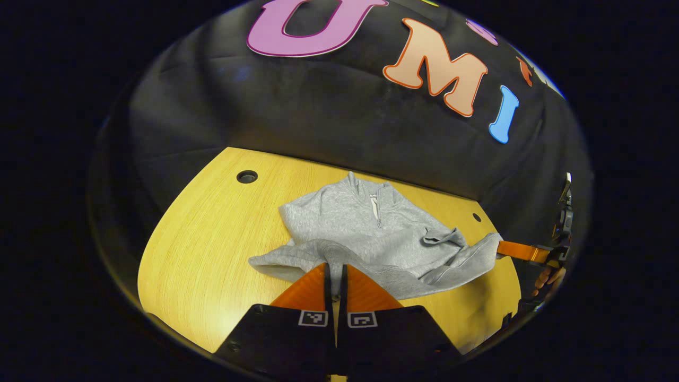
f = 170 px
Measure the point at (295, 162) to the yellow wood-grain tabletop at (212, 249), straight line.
350 mm
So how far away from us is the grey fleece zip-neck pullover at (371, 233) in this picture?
322 mm
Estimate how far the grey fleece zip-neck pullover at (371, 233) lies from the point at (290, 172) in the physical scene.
274 mm
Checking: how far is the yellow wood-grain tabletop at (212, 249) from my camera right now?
210 mm
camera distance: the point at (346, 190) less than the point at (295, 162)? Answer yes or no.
Yes
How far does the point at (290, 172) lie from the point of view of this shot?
439 mm
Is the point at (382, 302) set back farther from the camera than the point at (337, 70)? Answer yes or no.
No
